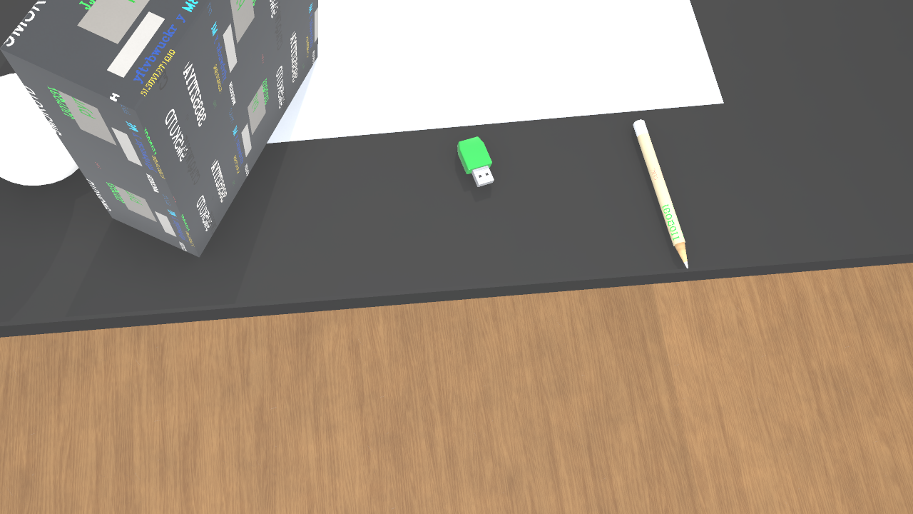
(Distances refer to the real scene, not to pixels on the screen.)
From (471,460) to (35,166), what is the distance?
957mm

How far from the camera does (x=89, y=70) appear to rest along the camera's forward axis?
311 millimetres

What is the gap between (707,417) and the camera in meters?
1.36

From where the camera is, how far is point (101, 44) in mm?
316

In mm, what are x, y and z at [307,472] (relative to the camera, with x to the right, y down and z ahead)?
(-238, 345, 1217)

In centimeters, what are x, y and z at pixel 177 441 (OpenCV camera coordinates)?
(-44.1, 29.1, 119.8)

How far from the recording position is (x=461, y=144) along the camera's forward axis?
1.748 ft

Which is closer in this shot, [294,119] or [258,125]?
[258,125]

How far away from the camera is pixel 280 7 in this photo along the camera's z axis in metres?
0.42

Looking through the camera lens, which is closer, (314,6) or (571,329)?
(314,6)

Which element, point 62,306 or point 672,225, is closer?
point 62,306

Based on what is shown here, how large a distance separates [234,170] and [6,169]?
0.13 metres

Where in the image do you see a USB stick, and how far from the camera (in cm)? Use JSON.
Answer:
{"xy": [476, 160], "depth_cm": 53.0}

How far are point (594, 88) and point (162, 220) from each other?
325mm

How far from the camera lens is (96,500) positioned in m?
1.15

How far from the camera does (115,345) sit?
4.032 ft

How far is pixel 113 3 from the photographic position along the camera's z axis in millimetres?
323

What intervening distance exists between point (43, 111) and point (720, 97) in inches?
18.50
